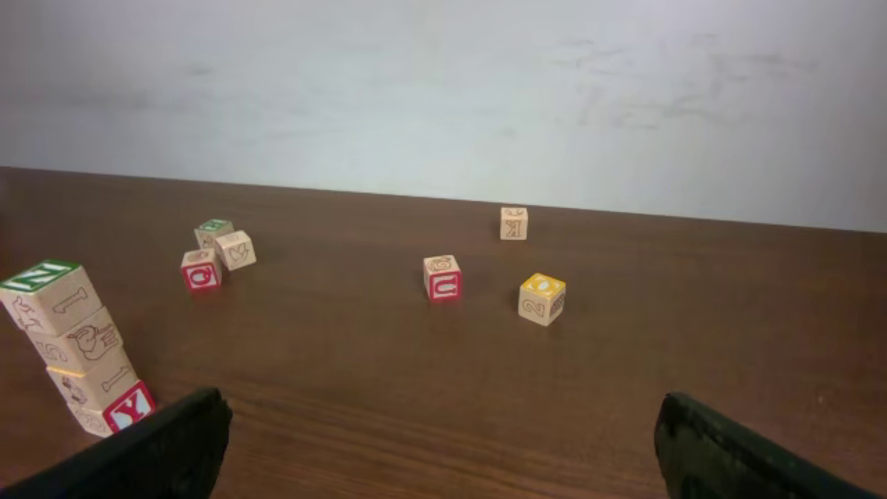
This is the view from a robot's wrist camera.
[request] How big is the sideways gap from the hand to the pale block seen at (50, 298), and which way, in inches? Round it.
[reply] 8 inches left
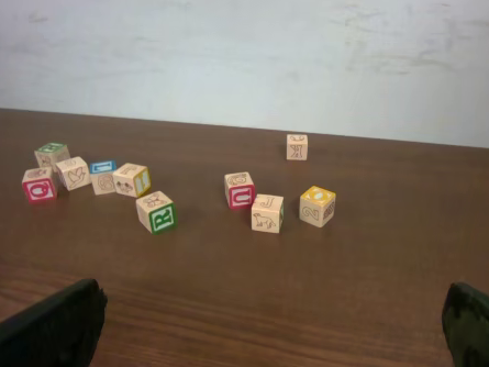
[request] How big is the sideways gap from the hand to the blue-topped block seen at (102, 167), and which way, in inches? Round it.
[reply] 8 inches left
